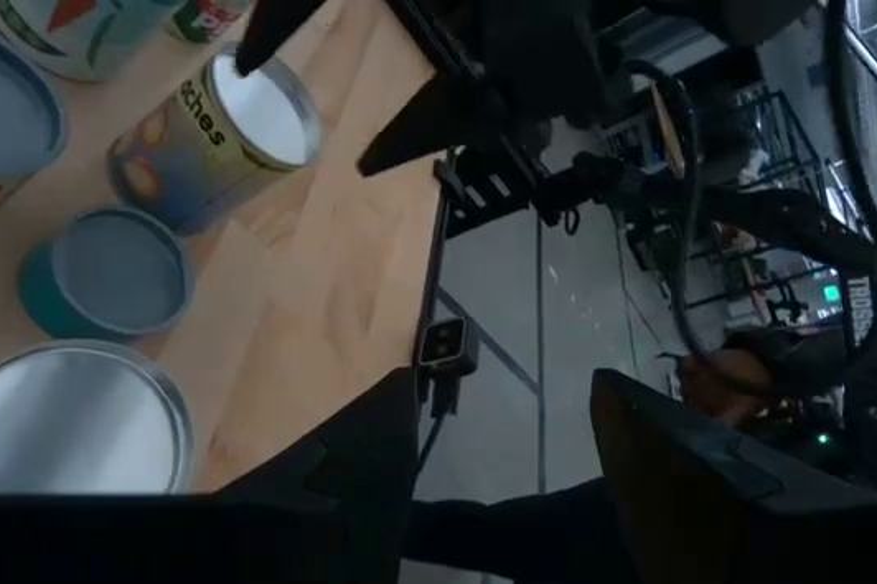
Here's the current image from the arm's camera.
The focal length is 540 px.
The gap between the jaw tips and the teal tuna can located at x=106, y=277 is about 0.231 m.
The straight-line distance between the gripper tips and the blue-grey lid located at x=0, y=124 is 0.236 m.
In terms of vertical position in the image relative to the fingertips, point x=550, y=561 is further down.
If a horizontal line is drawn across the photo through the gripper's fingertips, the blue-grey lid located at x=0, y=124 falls above it.
